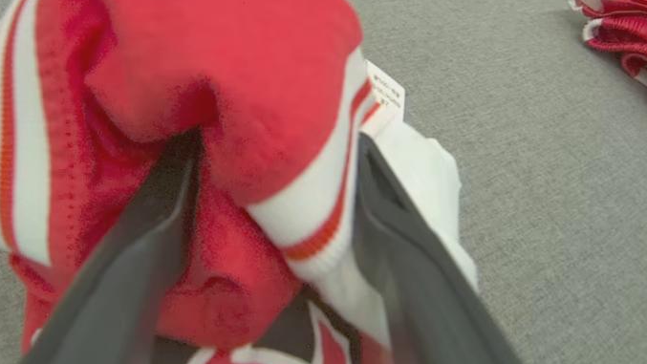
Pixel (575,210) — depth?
About 0.264 m
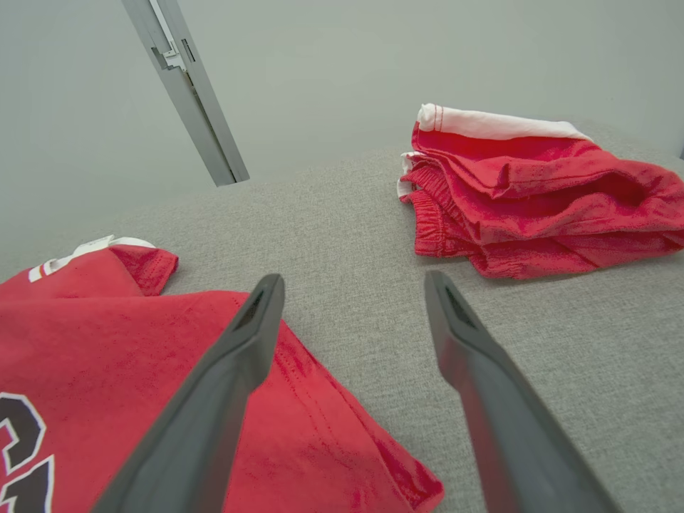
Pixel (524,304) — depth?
About 0.205 m
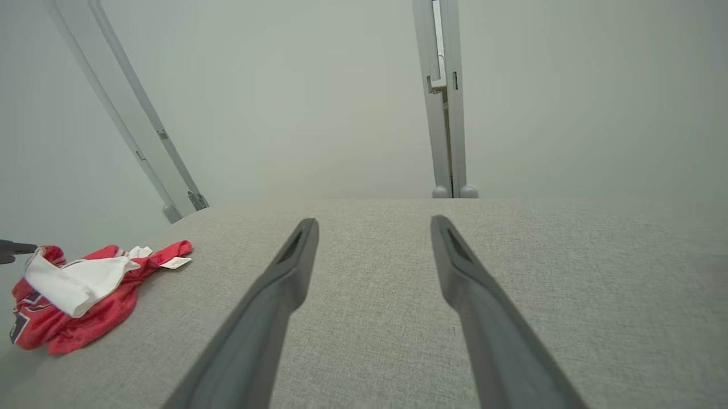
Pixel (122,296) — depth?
About 0.342 m
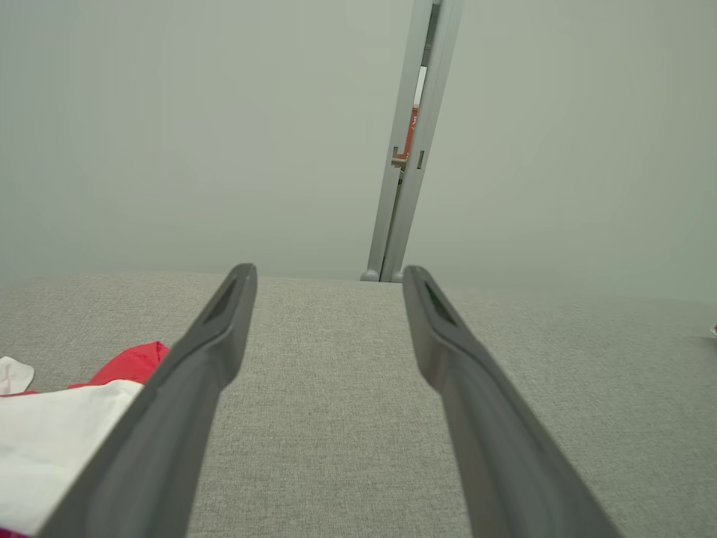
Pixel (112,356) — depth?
About 0.286 m
